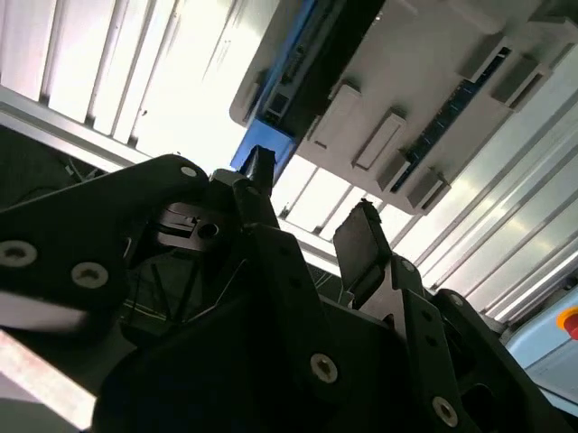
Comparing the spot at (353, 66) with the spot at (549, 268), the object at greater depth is the spot at (549, 268).
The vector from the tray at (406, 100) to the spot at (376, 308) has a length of 23.3 centimetres.
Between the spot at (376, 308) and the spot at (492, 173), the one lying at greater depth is the spot at (492, 173).
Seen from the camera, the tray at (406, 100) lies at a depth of 29.4 centimetres.
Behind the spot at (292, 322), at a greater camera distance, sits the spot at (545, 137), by 24.8 centimetres.
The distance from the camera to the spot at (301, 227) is 37.3 centimetres.
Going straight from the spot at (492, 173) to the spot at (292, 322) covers 33.5 centimetres.
